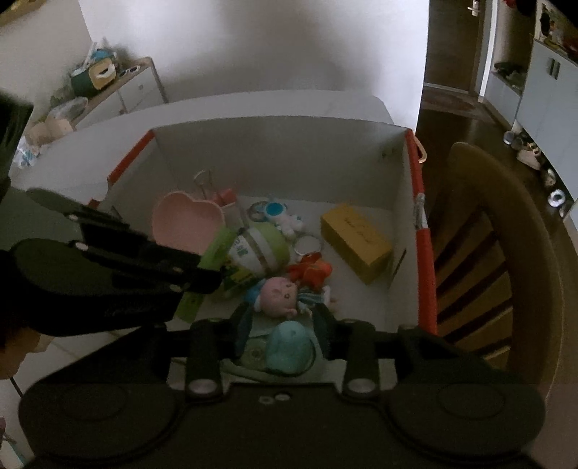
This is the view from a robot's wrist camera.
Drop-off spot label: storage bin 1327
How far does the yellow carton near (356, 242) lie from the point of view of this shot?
~0.213 m
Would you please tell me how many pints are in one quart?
Two pints
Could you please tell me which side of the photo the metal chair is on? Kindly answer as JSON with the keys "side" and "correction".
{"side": "right", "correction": "The chair appears to be wooden, not metal."}
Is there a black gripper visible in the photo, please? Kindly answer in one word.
Yes
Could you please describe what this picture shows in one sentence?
A black gripper is held over an open box of assorted small colourful items on a white table, with a wooden chair beside it and a room in the background.
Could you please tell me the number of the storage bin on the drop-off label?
Bin 1327
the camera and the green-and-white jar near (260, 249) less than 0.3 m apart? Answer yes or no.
yes
